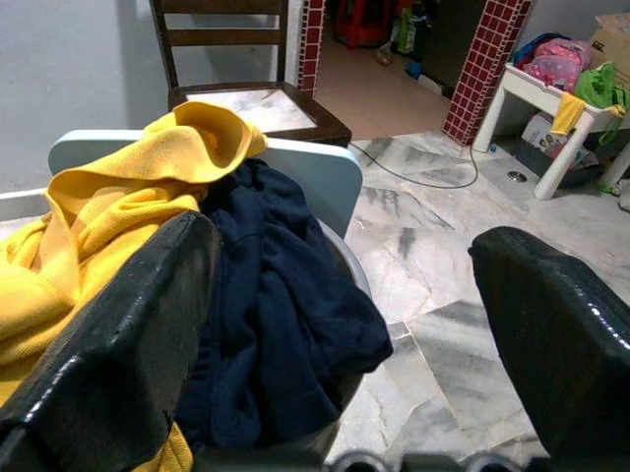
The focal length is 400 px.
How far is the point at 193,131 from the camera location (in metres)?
0.30

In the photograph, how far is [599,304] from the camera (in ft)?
0.21

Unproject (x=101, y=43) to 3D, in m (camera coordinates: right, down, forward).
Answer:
(-0.568, -0.505, 1.045)

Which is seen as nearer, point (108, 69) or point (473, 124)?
point (108, 69)

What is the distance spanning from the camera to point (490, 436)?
2.876 feet

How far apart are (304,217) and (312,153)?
0.15 metres

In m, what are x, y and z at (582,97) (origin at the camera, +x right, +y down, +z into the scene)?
(0.919, -0.471, 1.365)

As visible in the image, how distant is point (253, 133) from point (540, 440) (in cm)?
30.4

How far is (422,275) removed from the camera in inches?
46.74

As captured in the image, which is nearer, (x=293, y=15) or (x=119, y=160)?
(x=119, y=160)

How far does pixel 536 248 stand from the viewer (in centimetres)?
8.3

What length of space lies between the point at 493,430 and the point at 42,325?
37.70 inches

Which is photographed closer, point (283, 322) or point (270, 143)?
point (283, 322)

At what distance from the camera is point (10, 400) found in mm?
52

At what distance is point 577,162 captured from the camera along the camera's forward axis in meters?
1.53

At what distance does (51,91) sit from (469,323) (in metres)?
1.30

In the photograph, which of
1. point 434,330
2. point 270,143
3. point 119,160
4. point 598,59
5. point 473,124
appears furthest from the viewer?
point 473,124

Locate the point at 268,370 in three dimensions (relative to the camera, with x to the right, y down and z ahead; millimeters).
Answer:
(-29, 84, 244)

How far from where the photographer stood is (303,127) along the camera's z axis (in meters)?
0.96

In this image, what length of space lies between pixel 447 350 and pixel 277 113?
0.75 m

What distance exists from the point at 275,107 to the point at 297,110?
6.1cm

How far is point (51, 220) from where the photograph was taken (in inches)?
8.99

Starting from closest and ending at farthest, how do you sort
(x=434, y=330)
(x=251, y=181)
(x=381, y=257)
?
1. (x=251, y=181)
2. (x=434, y=330)
3. (x=381, y=257)
